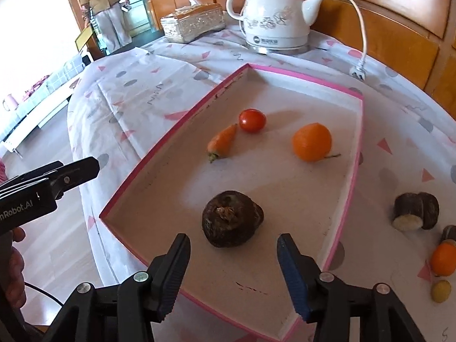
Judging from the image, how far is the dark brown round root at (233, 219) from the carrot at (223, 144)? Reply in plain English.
distance from the dark brown round root at (233, 219) to the carrot at (223, 144) is roughly 8.6 cm
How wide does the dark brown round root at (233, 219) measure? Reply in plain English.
In reality, the dark brown round root at (233, 219) is 4.4 cm wide.
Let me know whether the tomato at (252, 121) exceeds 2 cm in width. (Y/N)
Y
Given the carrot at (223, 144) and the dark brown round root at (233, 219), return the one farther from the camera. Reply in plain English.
For the carrot at (223, 144) versus the dark brown round root at (233, 219), the deeper object is the carrot.
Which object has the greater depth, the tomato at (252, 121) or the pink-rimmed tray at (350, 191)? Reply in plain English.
Of the tomato at (252, 121) and the pink-rimmed tray at (350, 191), the camera is farther from the tomato.
